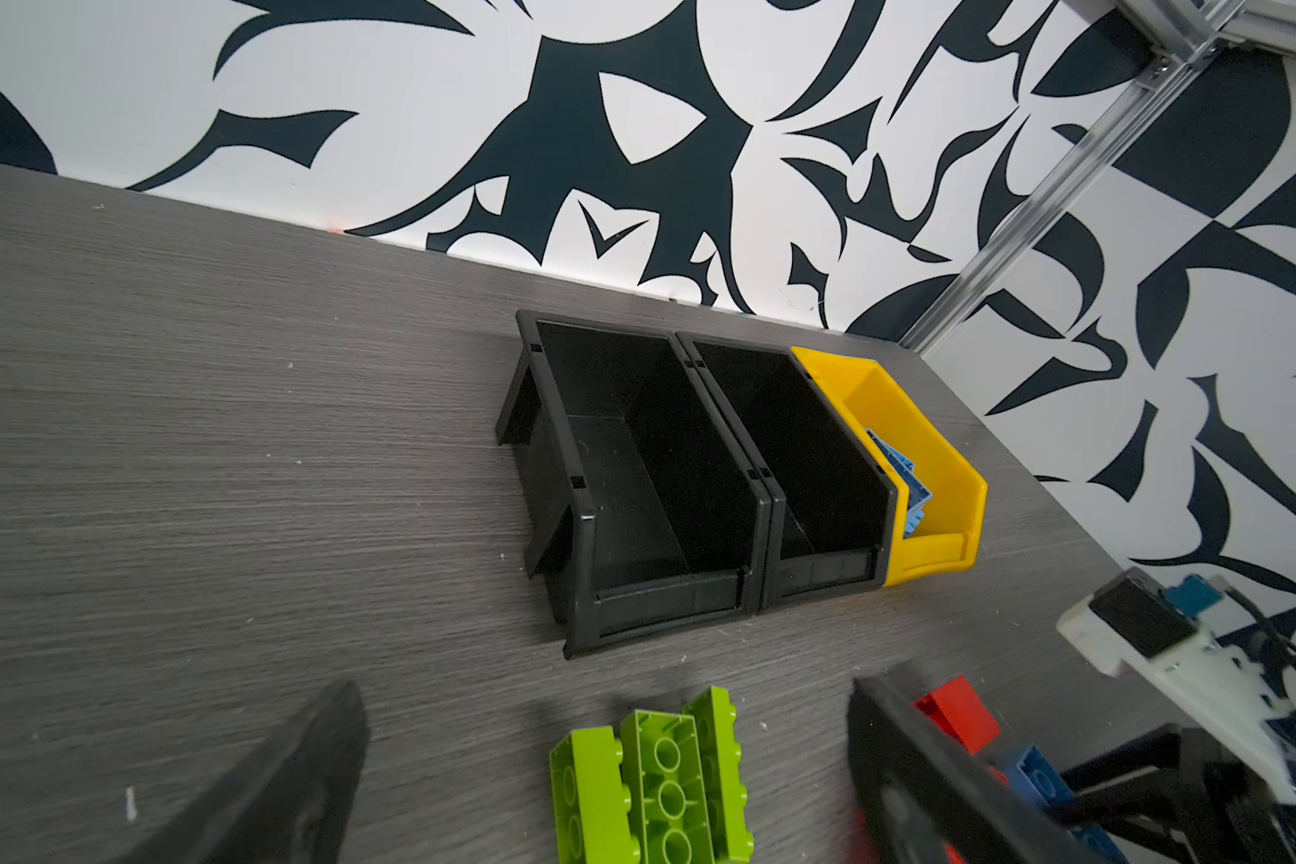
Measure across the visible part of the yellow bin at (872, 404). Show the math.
Physical size ≈ 18.4 cm
Edge pixels: (866, 359), (950, 571)
Apparent size = √((950 - 866)² + (571 - 359)²) = 228 px
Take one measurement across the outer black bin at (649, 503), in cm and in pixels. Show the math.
Physical size ≈ 18.1 cm
Edge pixels: (596, 323), (671, 629)
Apparent size = √((671 - 596)² + (629 - 323)²) = 315 px
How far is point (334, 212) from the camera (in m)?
0.457
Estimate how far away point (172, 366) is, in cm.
28.4
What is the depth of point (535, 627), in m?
0.264
